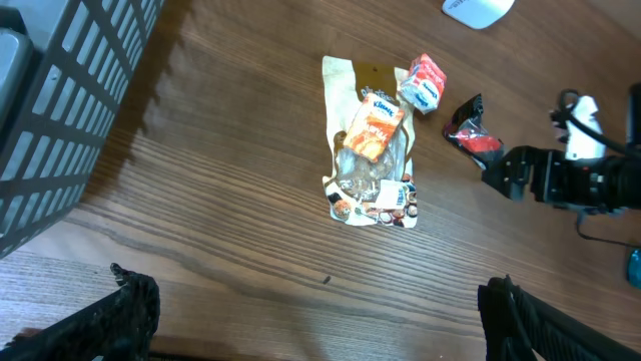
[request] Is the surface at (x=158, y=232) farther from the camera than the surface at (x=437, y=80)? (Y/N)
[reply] N
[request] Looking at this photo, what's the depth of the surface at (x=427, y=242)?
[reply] About 49.7 cm
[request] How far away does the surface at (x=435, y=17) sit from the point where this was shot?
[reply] About 49.8 cm
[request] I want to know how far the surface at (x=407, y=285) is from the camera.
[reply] About 48.6 cm
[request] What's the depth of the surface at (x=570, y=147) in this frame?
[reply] About 38.7 cm
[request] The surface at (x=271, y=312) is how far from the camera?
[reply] About 41.9 cm
